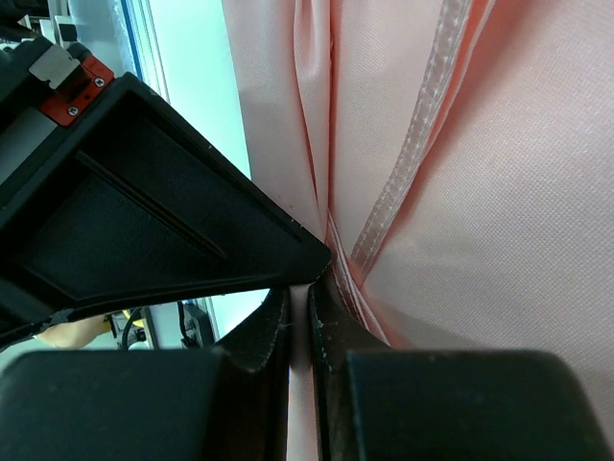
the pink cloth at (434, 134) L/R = right
